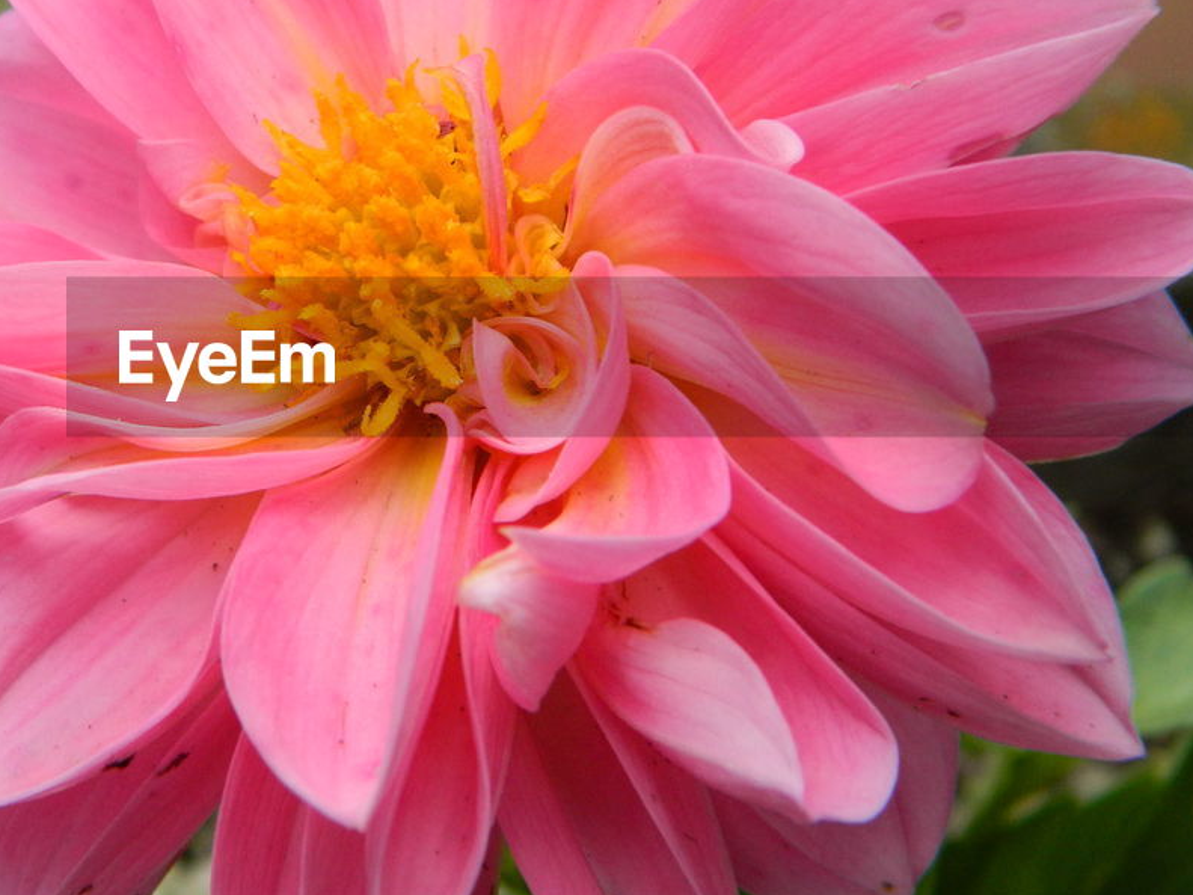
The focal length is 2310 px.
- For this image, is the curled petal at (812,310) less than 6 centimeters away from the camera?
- nope
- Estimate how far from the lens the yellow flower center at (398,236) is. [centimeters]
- Its depth is about 17.0 centimeters.
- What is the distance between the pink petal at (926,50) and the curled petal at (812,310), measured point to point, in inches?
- Roughly 0.8 inches.
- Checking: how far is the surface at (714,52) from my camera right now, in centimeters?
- I'd say 16.3 centimeters.
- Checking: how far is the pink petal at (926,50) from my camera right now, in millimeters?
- Estimated at 156 millimeters.
